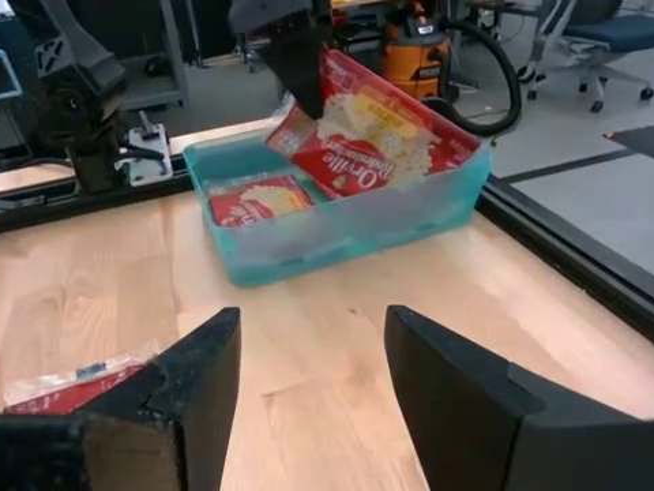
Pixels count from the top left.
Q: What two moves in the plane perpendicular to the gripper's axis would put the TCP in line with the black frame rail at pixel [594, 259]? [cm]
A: right by 23.3 cm; down by 6.8 cm
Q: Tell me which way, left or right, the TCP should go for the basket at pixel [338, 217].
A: right
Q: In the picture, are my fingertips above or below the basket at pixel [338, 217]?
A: below
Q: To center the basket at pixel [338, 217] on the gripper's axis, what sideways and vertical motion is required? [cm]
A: right by 4.5 cm; down by 4.7 cm
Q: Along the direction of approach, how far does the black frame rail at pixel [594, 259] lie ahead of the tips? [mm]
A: around 208 mm
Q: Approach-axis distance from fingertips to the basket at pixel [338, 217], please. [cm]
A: around 24.7 cm
